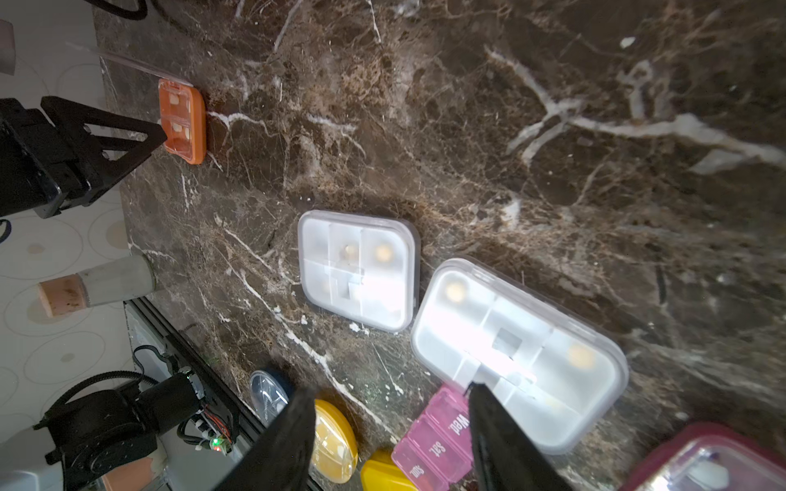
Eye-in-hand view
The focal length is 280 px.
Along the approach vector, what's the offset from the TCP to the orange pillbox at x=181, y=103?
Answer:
231 mm
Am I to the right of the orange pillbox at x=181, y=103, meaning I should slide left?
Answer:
yes
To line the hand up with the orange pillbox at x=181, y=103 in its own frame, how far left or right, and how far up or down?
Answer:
207 mm left; 83 mm up
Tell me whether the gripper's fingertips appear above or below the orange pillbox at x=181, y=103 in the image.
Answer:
below
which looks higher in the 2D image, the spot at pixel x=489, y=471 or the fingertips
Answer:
the fingertips
